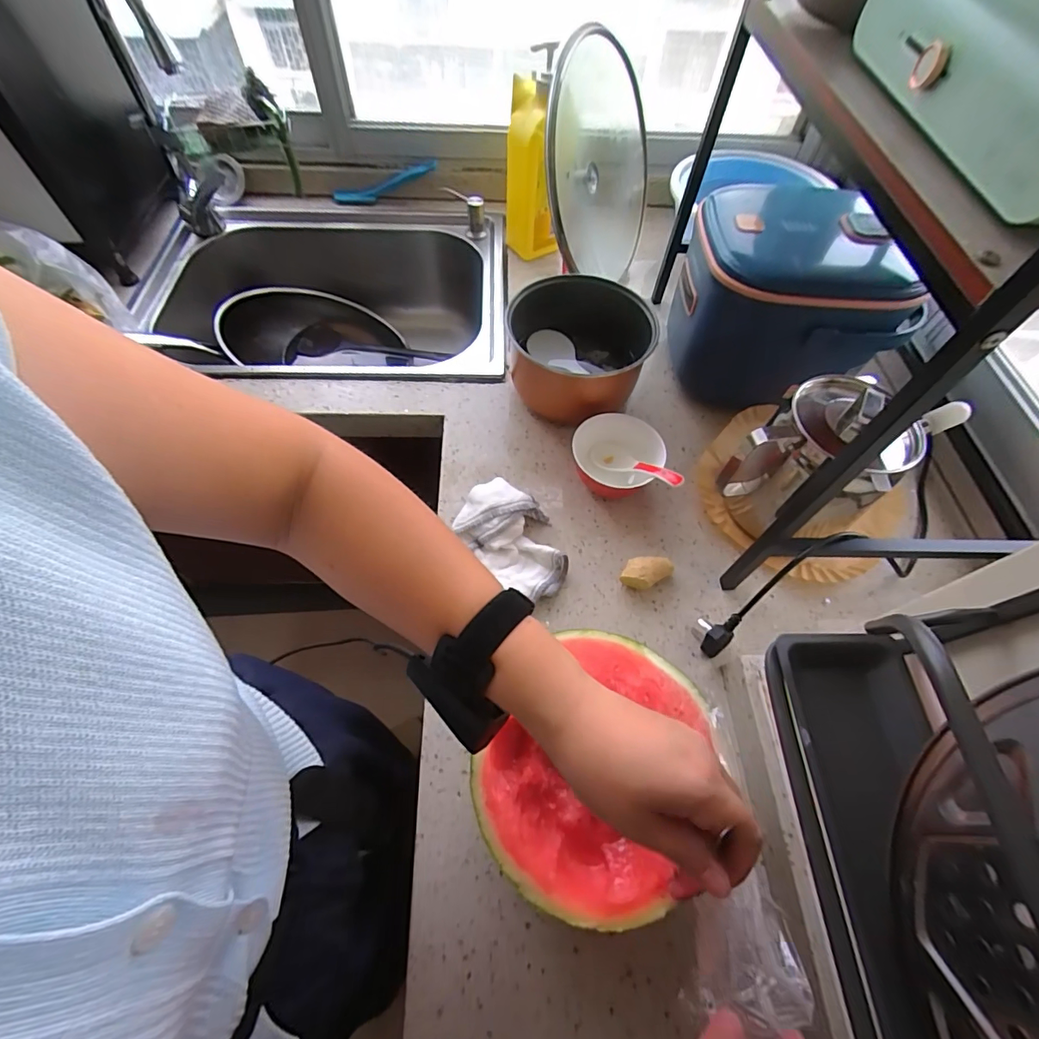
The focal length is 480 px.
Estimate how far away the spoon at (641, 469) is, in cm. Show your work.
Opposite edges: (597, 461), (683, 482)
Physical size parallel to the image plane ≈ 11.0 cm
Apparent size = √((683 − 597)² + (482 − 461)²) = 89 px
Distance = focal length × physical size / apparent size = 480 × 11.0 / 89 = 59.3 cm
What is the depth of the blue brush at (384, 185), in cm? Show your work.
Opposite edges: (334, 202), (436, 168)
Physical size parallel to the image plane ≈ 20.4 cm
Apparent size = √((436 − 334)² + (202 − 168)²) = 108 px
Distance = focal length × physical size / apparent size = 480 × 20.4 / 108 = 90.7 cm
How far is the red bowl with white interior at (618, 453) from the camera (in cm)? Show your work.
Opposite edges: (571, 453), (667, 453)
Physical size parallel to the image plane ≈ 12.0 cm
Apparent size = 667 − 571 = 96 px
Distance = focal length × physical size / apparent size = 480 × 12.0 / 96 = 60.0 cm
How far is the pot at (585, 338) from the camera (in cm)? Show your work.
Opposite edges: (507, 341), (658, 341)
Physical size parallel to the image plane ≈ 21.1 cm
Apparent size = 658 − 507 = 151 px
Distance = focal length × physical size / apparent size = 480 × 21.1 / 151 = 67.1 cm
